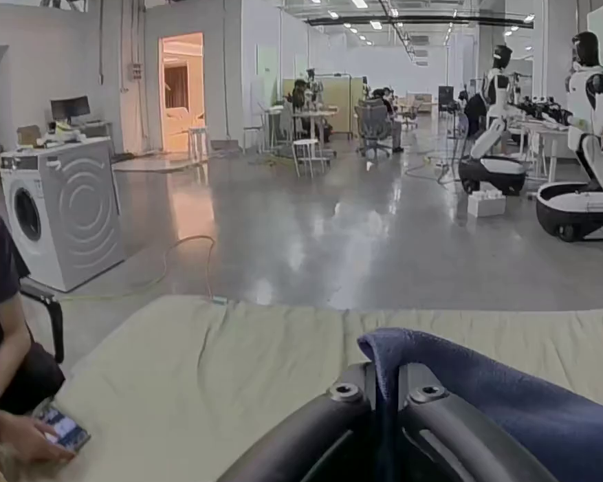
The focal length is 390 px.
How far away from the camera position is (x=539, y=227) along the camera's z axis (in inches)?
109.31

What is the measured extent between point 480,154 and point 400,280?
2.21 m

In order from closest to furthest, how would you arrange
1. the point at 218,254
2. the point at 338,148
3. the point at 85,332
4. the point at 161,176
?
1. the point at 85,332
2. the point at 218,254
3. the point at 161,176
4. the point at 338,148

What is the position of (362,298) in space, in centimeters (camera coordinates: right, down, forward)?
(32.8, 31.6, 212.3)

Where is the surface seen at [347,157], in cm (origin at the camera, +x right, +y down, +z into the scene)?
(69.8, -128.7, 594.8)

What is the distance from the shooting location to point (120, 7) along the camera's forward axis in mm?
5983

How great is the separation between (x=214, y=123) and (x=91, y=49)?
9.600ft

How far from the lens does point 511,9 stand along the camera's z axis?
5.46 metres

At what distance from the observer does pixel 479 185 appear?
11.770 ft

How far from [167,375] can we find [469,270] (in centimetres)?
197.1

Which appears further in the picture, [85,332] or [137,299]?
[137,299]

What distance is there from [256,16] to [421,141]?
12.449 feet

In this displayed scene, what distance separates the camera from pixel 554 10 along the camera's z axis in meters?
4.10

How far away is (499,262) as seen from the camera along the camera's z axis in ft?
7.57

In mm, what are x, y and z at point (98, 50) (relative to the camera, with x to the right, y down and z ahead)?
(-3987, -3352, 6268)

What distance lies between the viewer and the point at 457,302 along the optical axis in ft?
6.42

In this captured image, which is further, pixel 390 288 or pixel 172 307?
pixel 390 288

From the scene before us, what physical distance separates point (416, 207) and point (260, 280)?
1.81m

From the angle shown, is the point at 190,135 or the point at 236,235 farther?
the point at 190,135

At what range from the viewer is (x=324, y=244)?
2.91 metres

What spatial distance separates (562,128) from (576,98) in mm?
277

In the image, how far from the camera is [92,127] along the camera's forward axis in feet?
21.51

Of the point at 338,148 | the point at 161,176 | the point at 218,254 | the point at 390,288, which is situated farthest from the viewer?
the point at 338,148
